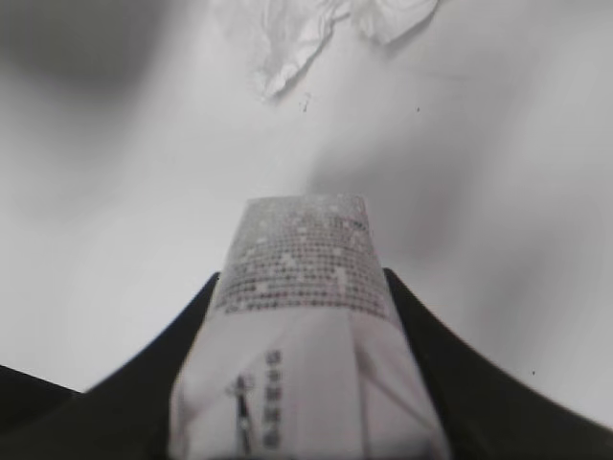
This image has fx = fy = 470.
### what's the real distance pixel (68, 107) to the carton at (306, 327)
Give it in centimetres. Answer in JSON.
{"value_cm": 20}

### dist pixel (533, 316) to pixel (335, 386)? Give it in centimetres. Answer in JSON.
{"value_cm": 23}

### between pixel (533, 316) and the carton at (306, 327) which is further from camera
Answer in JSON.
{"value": "pixel (533, 316)"}

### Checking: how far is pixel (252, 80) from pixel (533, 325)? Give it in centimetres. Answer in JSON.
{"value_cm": 20}

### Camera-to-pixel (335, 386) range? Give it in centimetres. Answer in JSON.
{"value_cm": 6}

